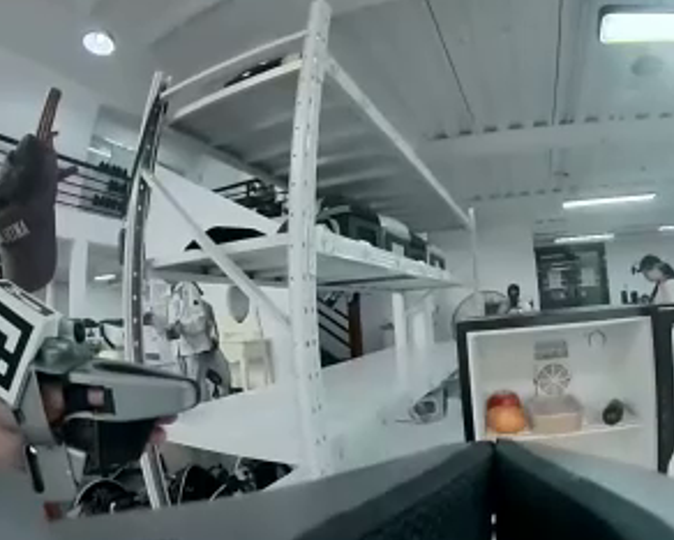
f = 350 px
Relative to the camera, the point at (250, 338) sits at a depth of 467.0 cm.
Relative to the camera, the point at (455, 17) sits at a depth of 168.7 cm.
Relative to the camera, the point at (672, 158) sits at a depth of 263.1 cm.
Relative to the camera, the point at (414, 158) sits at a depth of 131.3 cm.
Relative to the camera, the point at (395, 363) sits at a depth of 172.6 cm.
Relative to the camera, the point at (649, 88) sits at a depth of 177.2 cm.
